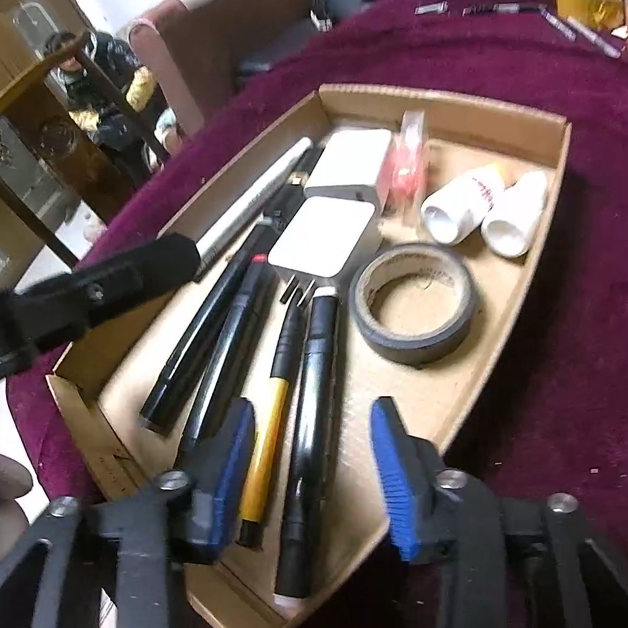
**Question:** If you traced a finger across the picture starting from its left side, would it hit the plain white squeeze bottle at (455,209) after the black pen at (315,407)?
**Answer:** yes

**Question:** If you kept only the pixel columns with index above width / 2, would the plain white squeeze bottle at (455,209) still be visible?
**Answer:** yes

